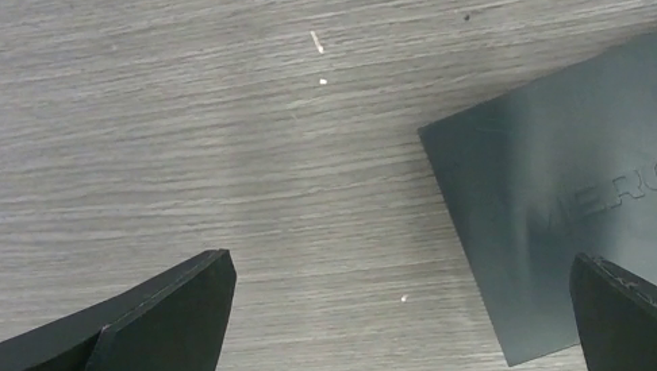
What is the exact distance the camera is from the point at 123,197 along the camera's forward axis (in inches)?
11.54

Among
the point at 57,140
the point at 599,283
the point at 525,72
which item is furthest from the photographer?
the point at 57,140

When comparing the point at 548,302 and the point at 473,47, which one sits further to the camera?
the point at 473,47

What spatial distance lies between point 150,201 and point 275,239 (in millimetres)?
64

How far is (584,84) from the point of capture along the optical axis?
20.5 cm

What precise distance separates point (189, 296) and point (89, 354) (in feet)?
0.120

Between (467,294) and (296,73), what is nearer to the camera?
(467,294)

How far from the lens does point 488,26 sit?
24.0cm

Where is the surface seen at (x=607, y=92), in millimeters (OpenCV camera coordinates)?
(102, -34, 202)

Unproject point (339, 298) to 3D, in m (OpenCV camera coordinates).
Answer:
(0.006, 0.051, 0.261)

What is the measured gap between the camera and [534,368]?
0.774 feet

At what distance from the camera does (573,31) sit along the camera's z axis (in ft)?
0.752

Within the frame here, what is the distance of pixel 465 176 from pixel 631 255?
6.8 cm

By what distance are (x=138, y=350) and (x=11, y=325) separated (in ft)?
0.810

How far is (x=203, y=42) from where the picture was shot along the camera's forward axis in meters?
0.279

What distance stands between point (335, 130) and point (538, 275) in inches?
4.23

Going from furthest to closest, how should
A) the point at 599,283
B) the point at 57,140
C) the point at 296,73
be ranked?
the point at 57,140 > the point at 296,73 > the point at 599,283

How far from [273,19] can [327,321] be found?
13.8 cm

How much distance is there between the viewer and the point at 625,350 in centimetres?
10.5

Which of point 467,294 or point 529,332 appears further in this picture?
point 467,294

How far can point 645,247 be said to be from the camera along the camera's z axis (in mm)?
199

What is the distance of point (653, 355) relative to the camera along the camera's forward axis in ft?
0.301

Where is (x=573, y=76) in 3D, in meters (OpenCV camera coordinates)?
(0.091, -0.041, 0.206)
